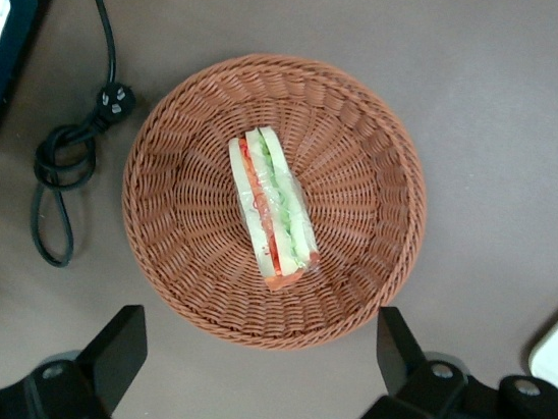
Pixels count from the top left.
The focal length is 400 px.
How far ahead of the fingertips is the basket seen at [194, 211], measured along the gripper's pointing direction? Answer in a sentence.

The gripper's remaining advance to be level with the basket seen at [194, 211] is 0.26 m.

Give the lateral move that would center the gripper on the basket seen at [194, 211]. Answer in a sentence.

Centering the tool tip on the basket seen at [194, 211] calls for a sideways translation of 0.09 m to the left.

